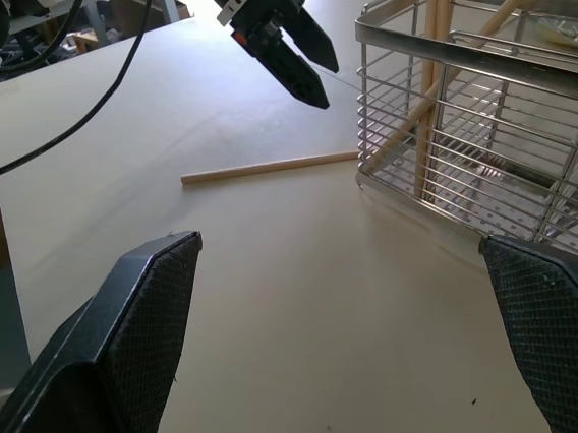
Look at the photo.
- depth of the spot at x=523, y=297
Measure in mm. Reply in plain English.
- The spot at x=523, y=297 has a depth from the camera of 83 millimetres.
- Is the spot at x=386, y=208 at a shallower depth than the spot at x=496, y=70?
- no
- Give me the range from the camera to the spot at x=349, y=227. Measure in mm. Reply in plain English.
- Looking through the camera, the spot at x=349, y=227 is about 323 millimetres away.
- Need depth of the spot at x=225, y=145 from the camera. Measure in mm. Reply in plain English.
- Along the camera's viewing axis, the spot at x=225, y=145 is 424 millimetres out.
- So how far is the spot at x=257, y=164 from the spot at x=349, y=227? Measure in mm. Reply in plain English.
- The 3D distance between the spot at x=257, y=164 and the spot at x=349, y=227 comes to 124 millimetres.
- What's the distance from my viewpoint to the spot at x=257, y=164? Measure in mm. Reply in plain English.
- The camera is separated from the spot at x=257, y=164 by 396 millimetres.
- Estimate the distance that separates the spot at x=523, y=297 and the spot at x=386, y=208. Measure in mm. Reply in plain English.
- The actual distance between the spot at x=523, y=297 and the spot at x=386, y=208 is close to 250 millimetres.
